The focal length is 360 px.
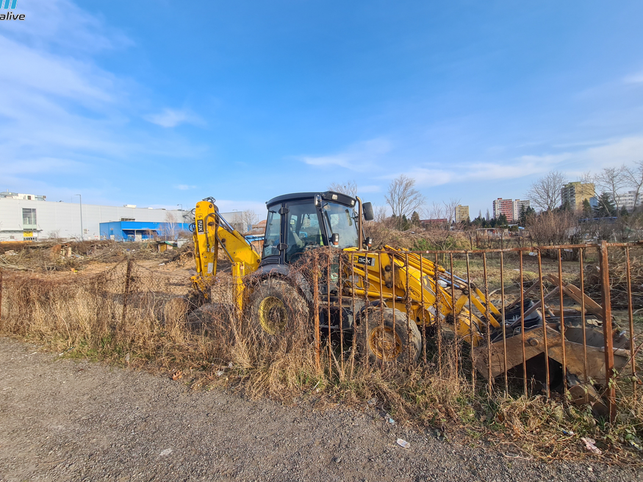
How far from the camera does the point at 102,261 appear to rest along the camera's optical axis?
21.0 meters

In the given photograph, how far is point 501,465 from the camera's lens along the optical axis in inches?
115

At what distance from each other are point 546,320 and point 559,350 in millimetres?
689

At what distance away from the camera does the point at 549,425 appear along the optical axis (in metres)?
3.32

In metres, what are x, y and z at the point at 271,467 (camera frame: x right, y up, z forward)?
(-0.41, -1.87, 2.98)

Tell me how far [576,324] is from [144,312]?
20.6ft

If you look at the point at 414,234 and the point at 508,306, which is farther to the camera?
the point at 414,234

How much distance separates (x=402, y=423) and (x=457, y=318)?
1480 millimetres

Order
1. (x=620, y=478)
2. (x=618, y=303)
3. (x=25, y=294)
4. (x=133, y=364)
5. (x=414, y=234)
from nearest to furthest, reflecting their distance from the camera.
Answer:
(x=620, y=478) < (x=133, y=364) < (x=25, y=294) < (x=618, y=303) < (x=414, y=234)

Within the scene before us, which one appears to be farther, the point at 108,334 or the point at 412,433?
the point at 108,334

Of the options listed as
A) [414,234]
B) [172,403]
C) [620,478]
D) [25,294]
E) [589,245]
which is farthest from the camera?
[414,234]

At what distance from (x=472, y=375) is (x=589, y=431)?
1.18 m

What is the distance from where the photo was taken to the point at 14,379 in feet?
16.4

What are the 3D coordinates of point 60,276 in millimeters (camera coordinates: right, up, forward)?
(-6062, -838, 8234)

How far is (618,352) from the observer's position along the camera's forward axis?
3.48m

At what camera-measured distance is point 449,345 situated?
4.10 meters

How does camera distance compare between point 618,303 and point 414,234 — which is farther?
point 414,234

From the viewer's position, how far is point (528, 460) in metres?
2.96

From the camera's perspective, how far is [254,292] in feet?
17.7

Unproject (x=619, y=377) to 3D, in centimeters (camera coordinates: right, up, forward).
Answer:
(286, -131, 349)

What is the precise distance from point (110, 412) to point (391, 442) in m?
3.06

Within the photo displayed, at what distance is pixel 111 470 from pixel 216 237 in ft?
14.4

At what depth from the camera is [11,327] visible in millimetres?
7178
